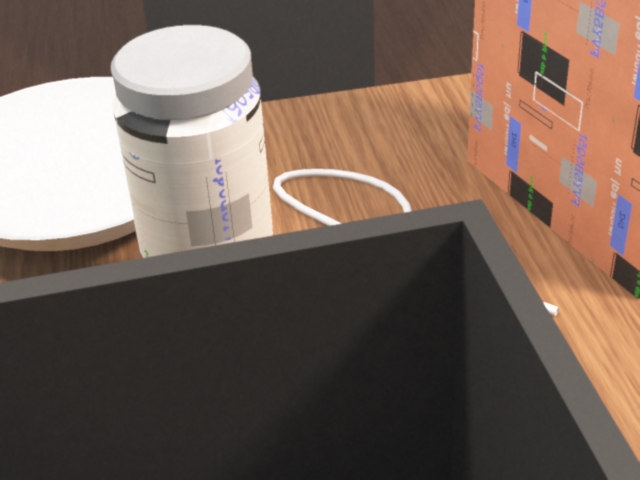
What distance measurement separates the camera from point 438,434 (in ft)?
1.238

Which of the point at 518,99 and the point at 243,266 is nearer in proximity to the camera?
the point at 243,266

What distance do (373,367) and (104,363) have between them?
0.088 m

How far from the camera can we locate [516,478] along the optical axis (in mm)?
311

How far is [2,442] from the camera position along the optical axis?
332mm

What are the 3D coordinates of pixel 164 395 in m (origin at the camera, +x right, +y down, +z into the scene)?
(-0.050, 0.050, 0.335)

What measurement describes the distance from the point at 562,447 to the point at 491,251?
64 mm

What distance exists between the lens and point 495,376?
31.4 cm

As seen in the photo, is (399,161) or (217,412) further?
(399,161)

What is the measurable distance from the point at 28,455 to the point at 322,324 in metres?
0.104

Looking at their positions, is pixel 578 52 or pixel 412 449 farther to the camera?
pixel 578 52

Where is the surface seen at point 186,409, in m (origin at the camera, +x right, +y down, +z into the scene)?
(-0.043, 0.055, 0.341)

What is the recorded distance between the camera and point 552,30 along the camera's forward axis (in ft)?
1.727

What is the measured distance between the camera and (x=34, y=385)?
1.052 feet

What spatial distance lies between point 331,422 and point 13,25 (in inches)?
82.33

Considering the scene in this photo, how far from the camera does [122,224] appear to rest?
55.1cm

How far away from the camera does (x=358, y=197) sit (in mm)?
620
